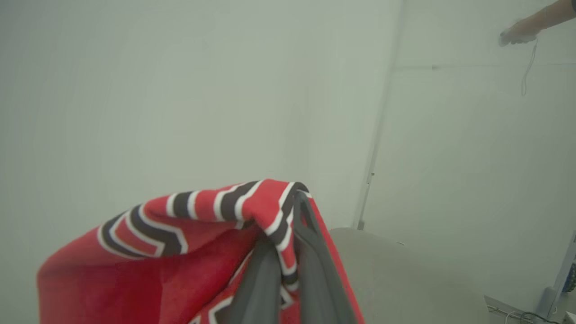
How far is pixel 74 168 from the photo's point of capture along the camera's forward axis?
1.118 feet

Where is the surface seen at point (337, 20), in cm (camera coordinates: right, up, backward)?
(14.7, 43.2, -60.5)

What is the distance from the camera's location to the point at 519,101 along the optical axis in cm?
66.2

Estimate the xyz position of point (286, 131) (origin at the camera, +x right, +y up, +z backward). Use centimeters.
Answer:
(0.4, 12.4, -59.9)

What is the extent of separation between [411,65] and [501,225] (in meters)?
0.66

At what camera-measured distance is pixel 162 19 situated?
1.139ft

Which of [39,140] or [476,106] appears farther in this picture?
[476,106]

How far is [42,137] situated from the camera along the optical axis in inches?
11.96

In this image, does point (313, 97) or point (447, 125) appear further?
point (447, 125)

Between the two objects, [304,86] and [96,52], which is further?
[304,86]

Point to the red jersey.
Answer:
(179, 252)

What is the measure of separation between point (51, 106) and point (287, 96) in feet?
1.44

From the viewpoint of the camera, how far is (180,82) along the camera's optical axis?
15.71 inches

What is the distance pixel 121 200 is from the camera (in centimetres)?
39.9

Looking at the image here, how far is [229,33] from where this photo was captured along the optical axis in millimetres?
419

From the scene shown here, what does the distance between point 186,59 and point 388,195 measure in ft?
3.08

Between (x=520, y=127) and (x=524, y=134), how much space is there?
0.03m

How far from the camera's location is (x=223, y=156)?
0.50 m
